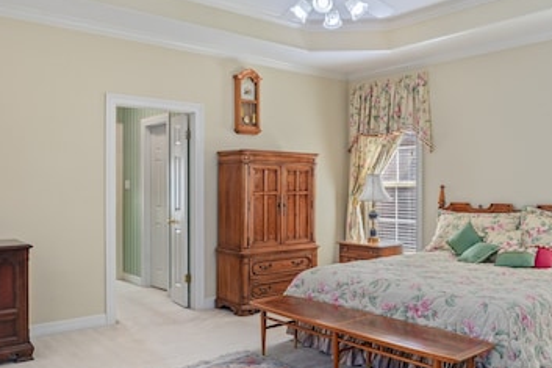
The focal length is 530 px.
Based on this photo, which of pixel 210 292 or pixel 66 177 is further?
pixel 210 292

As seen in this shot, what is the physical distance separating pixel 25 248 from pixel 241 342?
185cm

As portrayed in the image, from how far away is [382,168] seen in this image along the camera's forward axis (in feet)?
21.6

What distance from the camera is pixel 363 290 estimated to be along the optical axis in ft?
12.4

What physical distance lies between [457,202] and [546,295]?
99.4 inches

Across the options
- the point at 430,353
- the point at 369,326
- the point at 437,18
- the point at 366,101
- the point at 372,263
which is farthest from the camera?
the point at 366,101

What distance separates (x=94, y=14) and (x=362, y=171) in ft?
11.9

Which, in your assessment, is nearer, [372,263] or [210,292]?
[372,263]

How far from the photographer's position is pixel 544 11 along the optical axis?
4.40 m

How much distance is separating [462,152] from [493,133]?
0.41 metres

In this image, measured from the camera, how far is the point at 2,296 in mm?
4046

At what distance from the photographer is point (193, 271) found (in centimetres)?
582

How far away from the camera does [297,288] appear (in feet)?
14.1

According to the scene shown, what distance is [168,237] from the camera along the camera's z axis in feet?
21.9

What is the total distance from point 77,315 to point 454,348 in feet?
11.6

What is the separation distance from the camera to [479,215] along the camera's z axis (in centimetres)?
529

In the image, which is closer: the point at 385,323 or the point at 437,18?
the point at 385,323

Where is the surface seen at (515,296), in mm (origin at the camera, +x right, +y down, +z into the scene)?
(1496, 704, 3172)

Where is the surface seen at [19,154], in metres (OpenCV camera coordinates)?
(-2.18, -0.25, 4.68)

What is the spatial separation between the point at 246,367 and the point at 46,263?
2152 mm

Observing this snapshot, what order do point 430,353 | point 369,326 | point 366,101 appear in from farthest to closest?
1. point 366,101
2. point 369,326
3. point 430,353

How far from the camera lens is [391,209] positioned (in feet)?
21.5

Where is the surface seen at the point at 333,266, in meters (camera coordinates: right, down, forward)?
(0.49, 0.69, 4.36)
